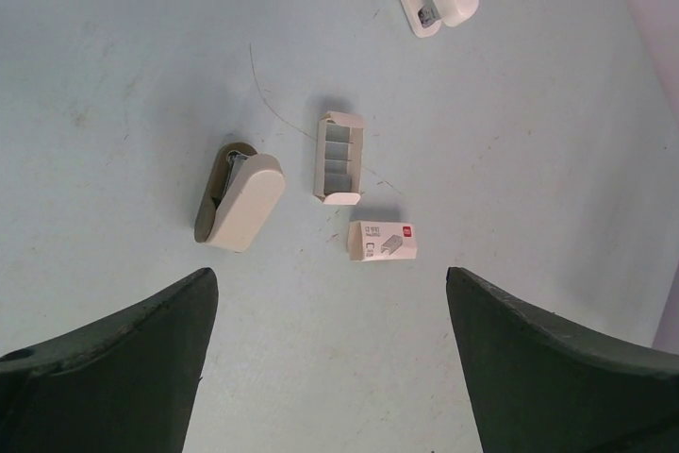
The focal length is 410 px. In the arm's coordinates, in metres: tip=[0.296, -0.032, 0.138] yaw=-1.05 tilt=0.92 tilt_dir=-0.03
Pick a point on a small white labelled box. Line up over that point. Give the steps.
Small white labelled box: pixel (381, 241)
Spot straight below the gripper: (234, 241)
Gap right in the picture ≈ 0.120 m
Gap up in the picture ≈ -0.014 m
Picture right, in the arm's axes = (cos(yaw), sin(yaw)) = (cos(-1.05), sin(-1.05)) = (0.498, -0.867)
Picture up, in the arm's axes = (-sin(yaw), cos(yaw)) = (0.867, 0.498)
Move = gap right × picture right + gap up × picture up = 0.120 × (0.498, -0.867) + (-0.014) × (0.867, 0.498) = (0.048, -0.111) m
Goal = tip + move = (0.296, -0.032) + (0.048, -0.111) = (0.344, -0.143) m
Length of the move = √(0.048² + (-0.111)²) = 0.121 m
Lined up already (within 0.02 m)? 0.121 ≥ 0.02, so no
